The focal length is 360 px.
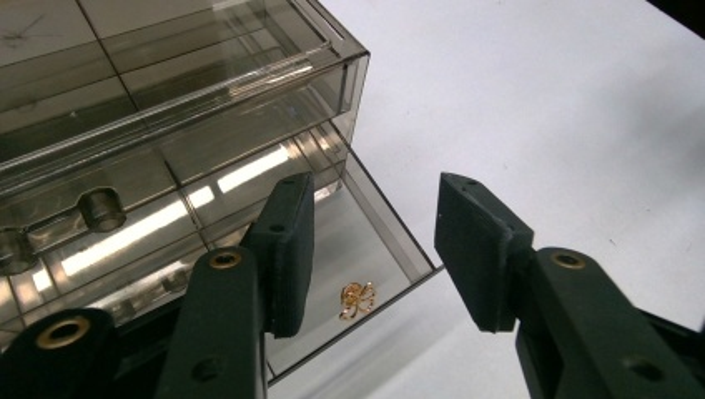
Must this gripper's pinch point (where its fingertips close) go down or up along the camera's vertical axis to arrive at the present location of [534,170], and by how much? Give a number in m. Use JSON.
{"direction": "up", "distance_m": 0.023}

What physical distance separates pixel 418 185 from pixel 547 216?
88 mm

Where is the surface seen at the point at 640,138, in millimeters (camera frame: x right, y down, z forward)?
(226, -48, 281)

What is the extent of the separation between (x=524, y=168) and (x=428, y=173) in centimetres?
7.2

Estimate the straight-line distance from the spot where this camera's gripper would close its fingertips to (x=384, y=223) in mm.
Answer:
106

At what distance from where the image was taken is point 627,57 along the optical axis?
0.329 meters

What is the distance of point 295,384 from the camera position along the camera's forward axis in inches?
6.89

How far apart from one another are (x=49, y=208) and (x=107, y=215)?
0.59 inches

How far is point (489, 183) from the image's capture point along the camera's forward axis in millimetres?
241

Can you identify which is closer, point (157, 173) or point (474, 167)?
point (157, 173)

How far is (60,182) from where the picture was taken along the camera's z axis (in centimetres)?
10.2

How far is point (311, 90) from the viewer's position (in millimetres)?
134

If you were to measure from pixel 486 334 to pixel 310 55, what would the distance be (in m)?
0.167

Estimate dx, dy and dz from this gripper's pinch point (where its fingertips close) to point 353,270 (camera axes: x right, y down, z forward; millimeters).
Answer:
(-10, 37, 89)

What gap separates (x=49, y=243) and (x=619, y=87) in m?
0.393

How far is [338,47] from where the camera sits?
133 millimetres

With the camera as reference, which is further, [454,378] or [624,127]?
[624,127]

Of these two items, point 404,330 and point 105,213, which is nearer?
point 105,213

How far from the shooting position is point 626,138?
279 millimetres

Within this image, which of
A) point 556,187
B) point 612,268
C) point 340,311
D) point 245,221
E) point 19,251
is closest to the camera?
point 19,251

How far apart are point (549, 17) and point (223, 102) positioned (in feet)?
1.154

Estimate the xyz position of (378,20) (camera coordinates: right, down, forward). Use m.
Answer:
(0.021, -0.151, 0.302)

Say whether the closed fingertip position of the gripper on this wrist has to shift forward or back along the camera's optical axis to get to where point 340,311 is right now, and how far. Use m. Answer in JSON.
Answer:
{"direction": "forward", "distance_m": 0.078}

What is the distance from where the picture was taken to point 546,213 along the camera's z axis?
0.236 meters

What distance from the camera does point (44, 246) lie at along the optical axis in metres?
0.107

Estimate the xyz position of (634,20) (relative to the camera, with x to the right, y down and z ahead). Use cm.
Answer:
(28.2, -18.0, 35.9)

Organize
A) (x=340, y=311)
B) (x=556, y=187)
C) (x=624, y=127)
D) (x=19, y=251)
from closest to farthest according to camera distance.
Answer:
1. (x=19, y=251)
2. (x=340, y=311)
3. (x=556, y=187)
4. (x=624, y=127)
